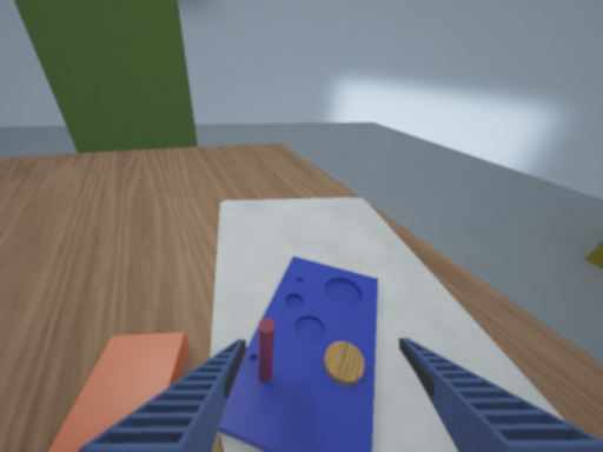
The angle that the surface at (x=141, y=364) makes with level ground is 0°.
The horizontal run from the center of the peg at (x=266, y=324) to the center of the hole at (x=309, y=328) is 6 centimeters.
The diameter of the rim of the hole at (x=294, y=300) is 2 centimeters.
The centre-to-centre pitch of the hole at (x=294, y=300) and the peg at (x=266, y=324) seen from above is 8 centimeters.
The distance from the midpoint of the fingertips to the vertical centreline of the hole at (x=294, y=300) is 10 centimeters.
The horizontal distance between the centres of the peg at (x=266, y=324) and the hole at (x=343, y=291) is 12 centimeters.
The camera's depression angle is 34°.
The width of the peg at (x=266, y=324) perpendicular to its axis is 1 centimeter.
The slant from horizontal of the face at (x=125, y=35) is 90°.
